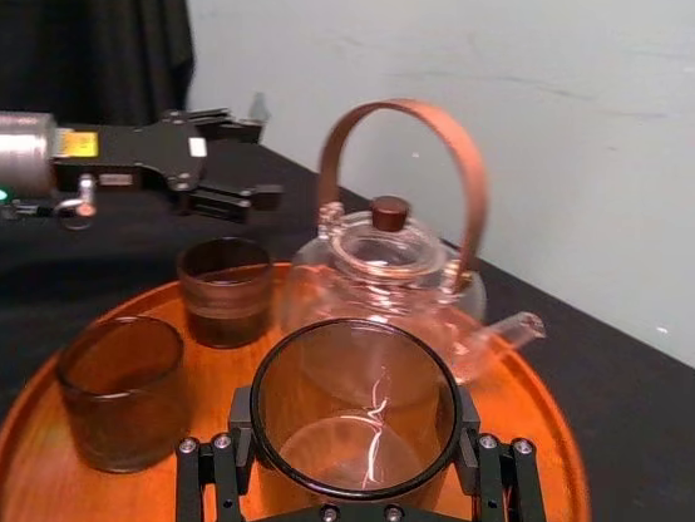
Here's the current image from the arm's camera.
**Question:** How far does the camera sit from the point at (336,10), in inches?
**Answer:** Roughly 24.6 in.

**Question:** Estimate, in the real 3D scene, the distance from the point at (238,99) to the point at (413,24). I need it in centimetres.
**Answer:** Roughly 42.9 cm.

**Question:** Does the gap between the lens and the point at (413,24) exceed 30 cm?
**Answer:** Yes.

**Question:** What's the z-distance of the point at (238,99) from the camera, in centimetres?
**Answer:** Roughly 87.3 cm.

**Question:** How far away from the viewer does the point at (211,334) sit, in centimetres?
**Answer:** Roughly 36.4 cm.

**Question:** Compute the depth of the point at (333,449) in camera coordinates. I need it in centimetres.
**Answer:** Roughly 19.3 cm.

